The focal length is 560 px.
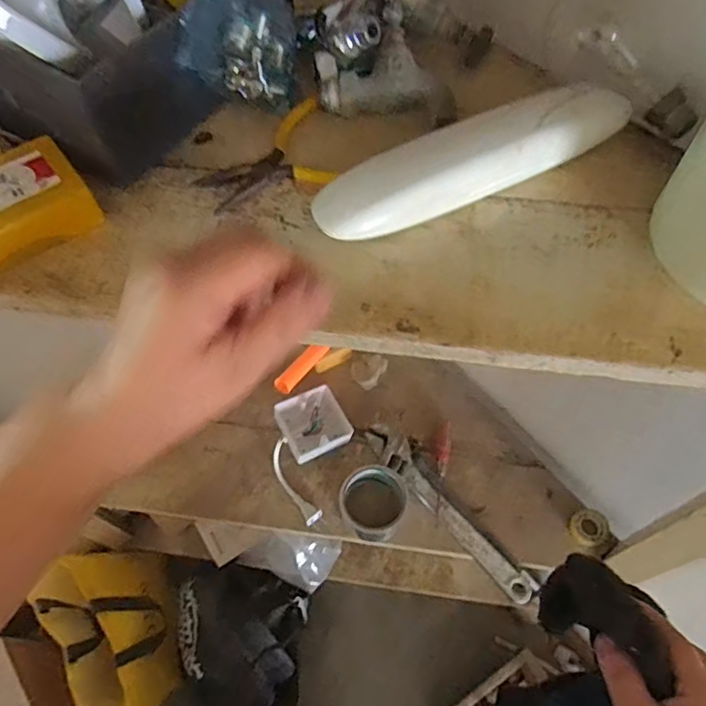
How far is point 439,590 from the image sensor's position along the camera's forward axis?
3.339 ft

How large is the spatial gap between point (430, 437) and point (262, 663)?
1.741ft

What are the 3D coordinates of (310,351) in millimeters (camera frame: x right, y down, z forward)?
(-61, -3, 798)

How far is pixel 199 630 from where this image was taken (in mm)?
992

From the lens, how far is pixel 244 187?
0.360 metres

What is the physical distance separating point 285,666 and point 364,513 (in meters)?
0.438

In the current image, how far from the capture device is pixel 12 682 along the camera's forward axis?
87.8cm

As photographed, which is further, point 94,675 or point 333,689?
point 333,689

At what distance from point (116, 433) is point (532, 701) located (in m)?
1.020

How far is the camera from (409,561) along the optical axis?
1002mm

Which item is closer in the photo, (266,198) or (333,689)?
(266,198)

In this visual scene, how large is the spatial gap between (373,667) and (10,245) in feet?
3.489

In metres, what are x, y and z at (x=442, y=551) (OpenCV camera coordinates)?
(0.116, 0.256, 0.721)

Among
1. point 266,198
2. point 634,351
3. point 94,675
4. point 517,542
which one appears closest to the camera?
point 634,351

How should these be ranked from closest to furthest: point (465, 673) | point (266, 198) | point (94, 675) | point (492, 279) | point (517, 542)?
point (492, 279) < point (266, 198) < point (517, 542) < point (94, 675) < point (465, 673)

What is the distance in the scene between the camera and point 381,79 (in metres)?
0.374

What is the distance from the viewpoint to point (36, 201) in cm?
32.6

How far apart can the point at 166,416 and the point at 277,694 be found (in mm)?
933

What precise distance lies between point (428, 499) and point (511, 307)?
0.466m

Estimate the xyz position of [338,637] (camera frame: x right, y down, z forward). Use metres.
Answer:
(-0.029, 0.581, 1.139)

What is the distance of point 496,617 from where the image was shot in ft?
3.459

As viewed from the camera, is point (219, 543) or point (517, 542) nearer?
point (517, 542)

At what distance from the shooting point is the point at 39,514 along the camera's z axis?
235 millimetres
